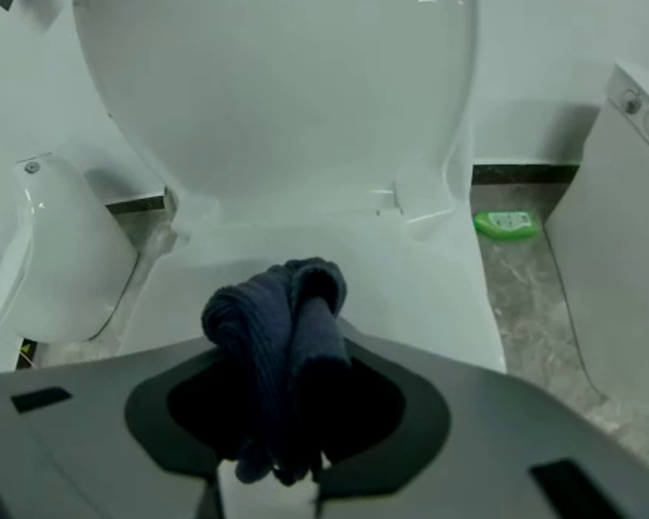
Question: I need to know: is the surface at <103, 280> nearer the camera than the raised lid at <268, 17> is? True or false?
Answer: False.

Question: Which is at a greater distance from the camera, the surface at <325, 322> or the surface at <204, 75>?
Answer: The surface at <204, 75>.

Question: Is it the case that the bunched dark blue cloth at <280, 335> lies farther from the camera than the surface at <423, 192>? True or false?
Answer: False.

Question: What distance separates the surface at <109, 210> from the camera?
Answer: 92.6 centimeters.

